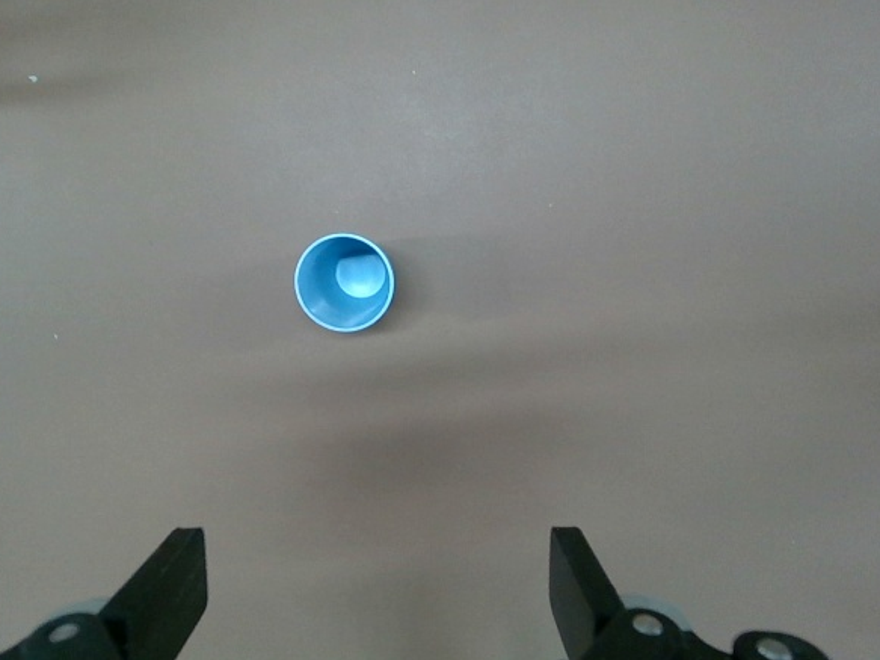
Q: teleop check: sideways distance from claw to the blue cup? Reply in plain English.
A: 61 millimetres left to line up with the blue cup.
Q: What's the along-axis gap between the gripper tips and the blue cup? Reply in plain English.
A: Roughly 410 millimetres ahead of the tips.
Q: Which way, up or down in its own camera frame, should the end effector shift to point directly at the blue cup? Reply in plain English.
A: Looks like up.
